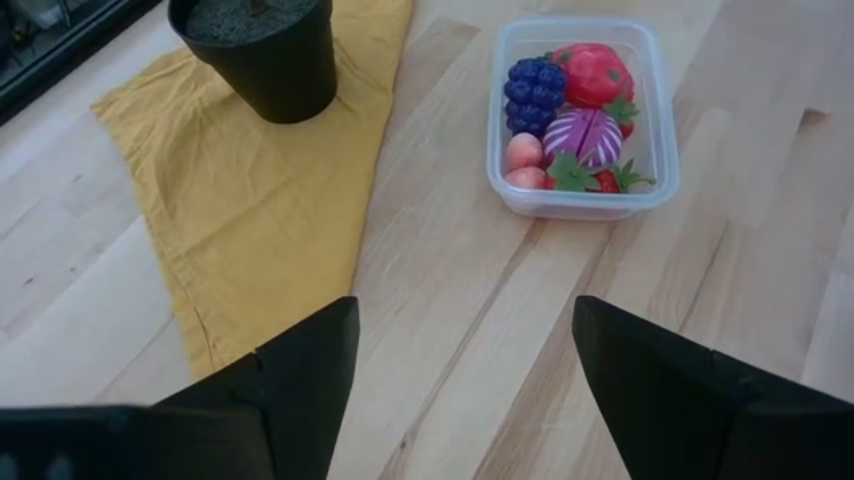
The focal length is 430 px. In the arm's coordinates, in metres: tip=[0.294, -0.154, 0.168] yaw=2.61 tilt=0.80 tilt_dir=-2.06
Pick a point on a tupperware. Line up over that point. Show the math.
Tupperware: at (583, 114)
Spot straight below the gripper: (460, 397)
Offset right in the picture ≈ 0.094 m
Offset up in the picture ≈ 0.187 m
Picture right, in the arm's axes = (cos(yaw), sin(yaw)) = (cos(2.61), sin(2.61)) = (-0.862, 0.507)
Picture up, in the arm's axes = (-sin(yaw), cos(yaw)) = (-0.507, -0.862)
Move = offset right × picture right + offset up × picture up = 0.094 × (-0.862, 0.507) + 0.187 × (-0.507, -0.862) = (-0.176, -0.114) m
New position = tip + move = (0.294, -0.154) + (-0.176, -0.114) = (0.118, -0.268) m
Distance to move = √((-0.176)² + (-0.114)²) = 0.210 m
Lined up before moving (within 0.02 m)? 0.210 ≥ 0.02, so no
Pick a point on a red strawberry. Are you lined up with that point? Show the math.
Red strawberry: at (594, 67)
Spot straight below the gripper: (460, 397)
Offset right in the picture ≈ 0.107 m
Offset up in the picture ≈ 0.229 m
Picture right, in the arm's axes = (cos(yaw), sin(yaw)) = (cos(2.61), sin(2.61)) = (-0.862, 0.507)
Picture up, in the arm's axes = (-sin(yaw), cos(yaw)) = (-0.507, -0.862)
Move = offset right × picture right + offset up × picture up = 0.107 × (-0.862, 0.507) + 0.229 × (-0.507, -0.862) = (-0.208, -0.143) m
New position = tip + move = (0.294, -0.154) + (-0.208, -0.143) = (0.086, -0.297) m
Distance to move = √((-0.208)² + (-0.143)²) = 0.252 m
Lined up (within 0.02 m)? 0.252 ≥ 0.02, so no
